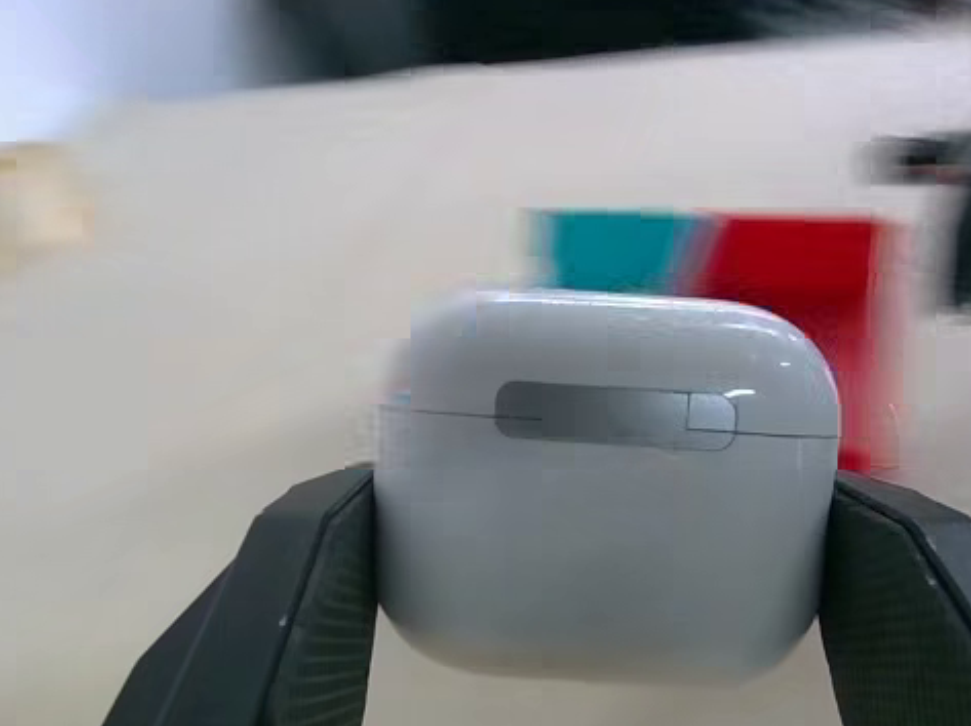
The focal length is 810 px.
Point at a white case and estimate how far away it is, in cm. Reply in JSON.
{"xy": [608, 468], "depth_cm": 8.7}
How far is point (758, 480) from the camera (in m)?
0.09
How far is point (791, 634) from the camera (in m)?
0.09
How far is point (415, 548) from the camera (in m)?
0.09
